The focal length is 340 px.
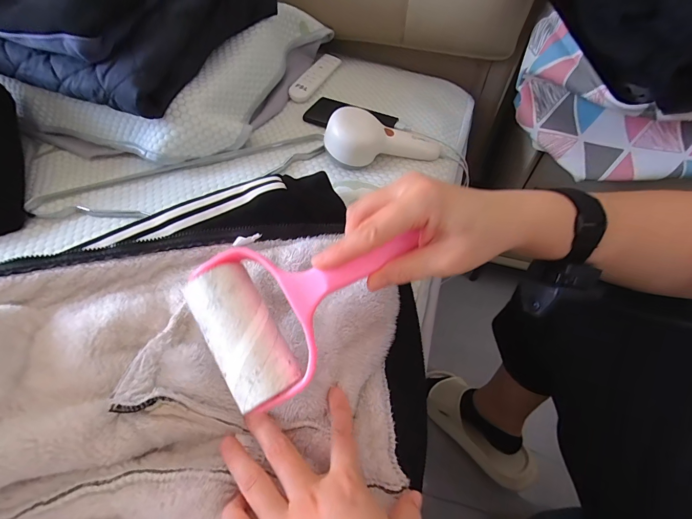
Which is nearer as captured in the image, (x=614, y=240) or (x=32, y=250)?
(x=614, y=240)

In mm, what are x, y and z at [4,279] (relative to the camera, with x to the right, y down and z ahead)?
(-292, 17, 289)

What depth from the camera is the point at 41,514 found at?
8.37 inches

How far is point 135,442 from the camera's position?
236 mm

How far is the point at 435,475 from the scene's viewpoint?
0.697 m

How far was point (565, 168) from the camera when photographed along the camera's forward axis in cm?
56.7

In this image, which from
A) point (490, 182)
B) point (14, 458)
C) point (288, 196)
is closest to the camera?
point (14, 458)

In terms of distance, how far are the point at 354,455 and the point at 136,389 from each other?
0.164m

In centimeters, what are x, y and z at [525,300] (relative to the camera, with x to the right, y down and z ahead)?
(14.9, 3.4, 27.9)

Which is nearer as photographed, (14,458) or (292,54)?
(14,458)

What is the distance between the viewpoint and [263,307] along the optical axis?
0.249 m

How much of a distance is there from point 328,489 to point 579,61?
24.10 inches

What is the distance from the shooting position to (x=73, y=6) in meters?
0.384

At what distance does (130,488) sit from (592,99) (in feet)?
2.282

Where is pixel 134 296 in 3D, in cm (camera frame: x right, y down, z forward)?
(-19.4, 3.4, 31.1)

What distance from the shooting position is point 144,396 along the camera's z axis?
23.9 centimetres

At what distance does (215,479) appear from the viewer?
237 millimetres

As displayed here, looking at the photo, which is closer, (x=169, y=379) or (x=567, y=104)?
(x=169, y=379)

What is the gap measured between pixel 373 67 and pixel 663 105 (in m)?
0.469

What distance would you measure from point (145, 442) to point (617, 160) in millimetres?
705

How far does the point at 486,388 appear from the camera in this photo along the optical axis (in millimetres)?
620

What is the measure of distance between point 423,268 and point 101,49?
0.461 m

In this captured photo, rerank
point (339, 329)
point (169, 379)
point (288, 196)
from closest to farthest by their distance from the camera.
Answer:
1. point (169, 379)
2. point (339, 329)
3. point (288, 196)
